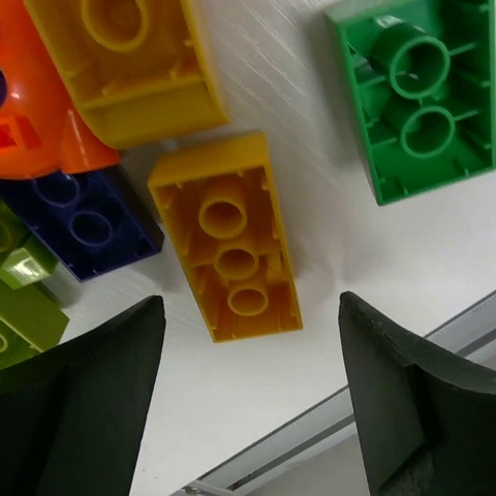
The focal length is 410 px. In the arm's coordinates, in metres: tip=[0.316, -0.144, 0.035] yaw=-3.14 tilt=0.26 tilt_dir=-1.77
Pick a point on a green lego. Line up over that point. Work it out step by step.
Green lego: pixel (419, 57)
Spot straight below the gripper: (251, 303)
Gap right in the picture ≈ 0.041 m
Gap up in the picture ≈ 0.083 m
Picture right, in the arm's axes = (cos(yaw), sin(yaw)) = (cos(-3.14), sin(-3.14)) = (-1.000, -0.002)
Picture up, in the arm's axes = (-sin(yaw), cos(yaw)) = (0.002, -1.000)
Move = gap right * picture right + gap up * picture up = 0.041 * (-1.000, -0.002) + 0.083 * (0.002, -1.000) = (-0.041, -0.083) m
New position = tip + move = (0.316, -0.144) + (-0.041, -0.083) = (0.275, -0.227) m
Distance to move = sqrt((-0.041)^2 + (-0.083)^2) = 0.093 m
Already lined up (within 0.02 m)? 0.093 >= 0.02, so no
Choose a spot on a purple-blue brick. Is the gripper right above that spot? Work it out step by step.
Purple-blue brick: pixel (88, 216)
Spot straight below the gripper: (251, 303)
Gap right in the picture ≈ -0.049 m
Gap up in the picture ≈ 0.038 m
Picture right, in the arm's axes = (cos(yaw), sin(yaw)) = (cos(-3.14), sin(-3.14)) = (-1.000, -0.002)
Picture up, in the arm's axes = (-sin(yaw), cos(yaw)) = (0.002, -1.000)
Move = gap right * picture right + gap up * picture up = -0.049 * (-1.000, -0.002) + 0.038 * (0.002, -1.000) = (0.049, -0.038) m
New position = tip + move = (0.316, -0.144) + (0.049, -0.038) = (0.365, -0.182) m
Distance to move = sqrt(0.049^2 + (-0.038)^2) = 0.062 m
Lined up (within 0.02 m)? 0.062 >= 0.02, so no
